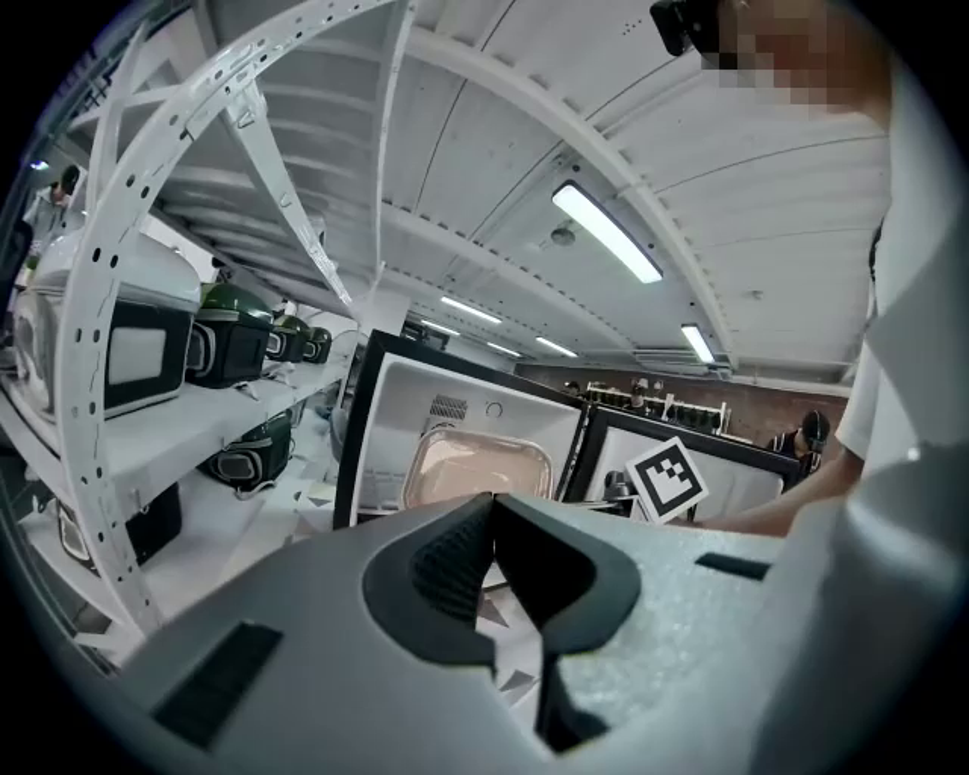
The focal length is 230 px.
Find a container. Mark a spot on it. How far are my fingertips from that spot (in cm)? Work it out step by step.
Where the fingertips would meet: at (502, 488), depth ≈ 11.0 cm
Container: at (480, 469), depth ≈ 25.5 cm
Forward = object depth − fingertip depth = 25.5 − 11.0 = 14.5 cm
Right of the fingertips ≈ -1.5 cm
Down from the fingertips ≈ 4.8 cm
Total distance = √(forward² + right² + down²) = √(14.5² + (-1.5)² + 4.8²) = 15.3 cm
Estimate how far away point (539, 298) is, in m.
3.402
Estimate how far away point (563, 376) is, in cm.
499.8
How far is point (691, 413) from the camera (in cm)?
306.9
